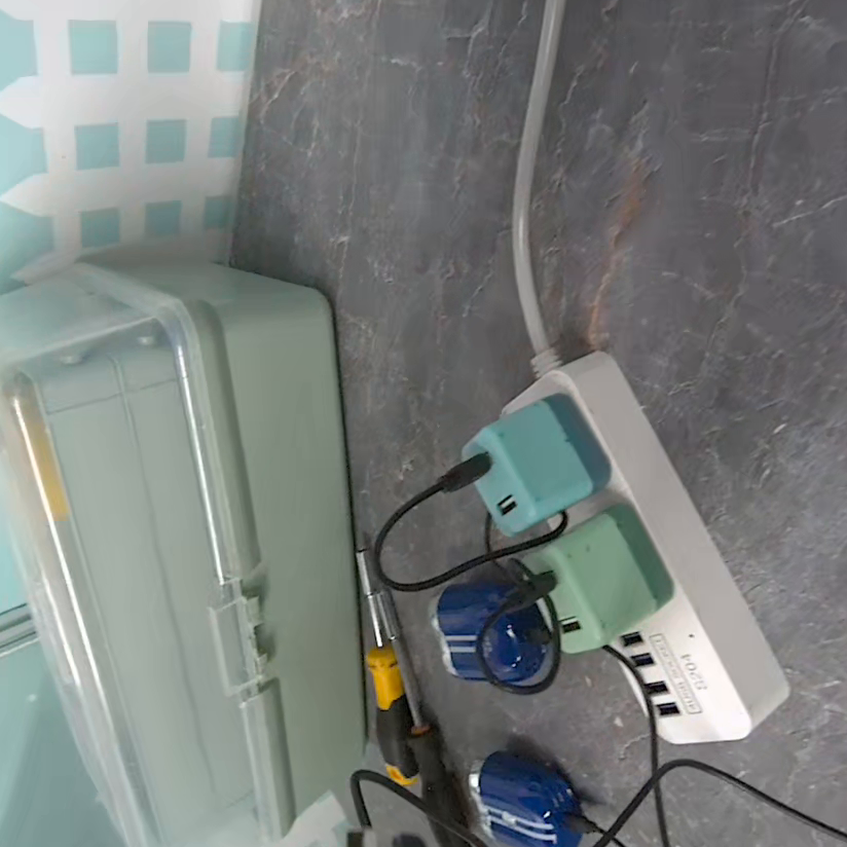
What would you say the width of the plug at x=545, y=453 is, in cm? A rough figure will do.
5 cm.
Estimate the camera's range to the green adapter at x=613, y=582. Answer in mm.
263 mm.
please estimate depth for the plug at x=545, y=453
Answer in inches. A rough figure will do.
11 in.
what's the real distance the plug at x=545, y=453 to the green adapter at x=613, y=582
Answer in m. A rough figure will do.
0.05 m.
